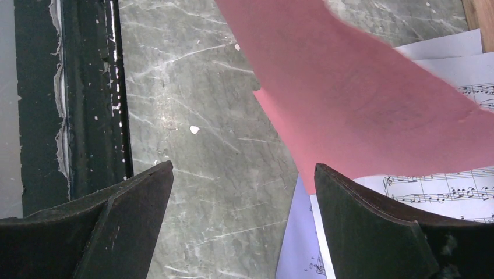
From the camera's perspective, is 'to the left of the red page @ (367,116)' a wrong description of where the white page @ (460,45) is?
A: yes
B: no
A
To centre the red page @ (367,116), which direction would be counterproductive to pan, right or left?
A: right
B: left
B
